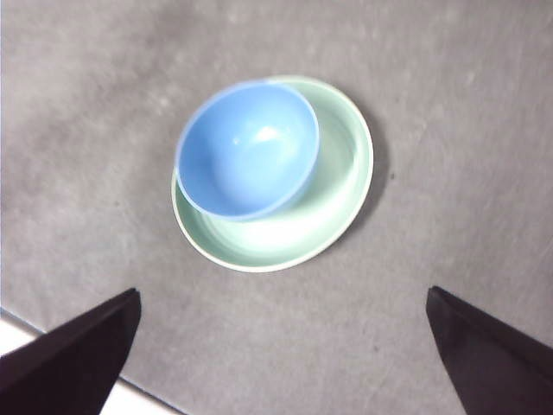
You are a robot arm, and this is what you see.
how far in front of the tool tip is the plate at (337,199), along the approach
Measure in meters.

About 0.232 meters

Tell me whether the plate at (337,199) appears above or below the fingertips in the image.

Above

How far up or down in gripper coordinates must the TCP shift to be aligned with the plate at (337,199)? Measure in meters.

0.051 meters down

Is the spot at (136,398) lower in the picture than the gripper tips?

Yes

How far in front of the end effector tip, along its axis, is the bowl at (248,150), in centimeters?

About 29.6 centimeters

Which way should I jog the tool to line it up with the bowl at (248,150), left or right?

Left

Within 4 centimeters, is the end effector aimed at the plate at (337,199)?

No

